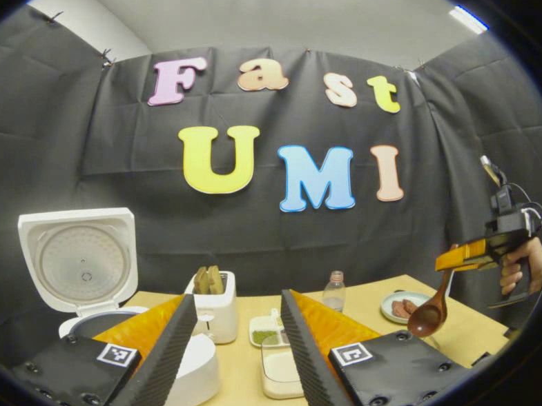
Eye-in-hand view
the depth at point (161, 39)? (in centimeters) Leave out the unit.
168.2
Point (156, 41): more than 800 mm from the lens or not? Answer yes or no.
Yes
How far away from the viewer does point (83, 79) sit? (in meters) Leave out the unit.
0.644
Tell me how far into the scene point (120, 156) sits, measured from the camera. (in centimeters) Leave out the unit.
80.8
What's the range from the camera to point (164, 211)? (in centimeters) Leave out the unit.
85.4
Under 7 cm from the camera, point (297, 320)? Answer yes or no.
No
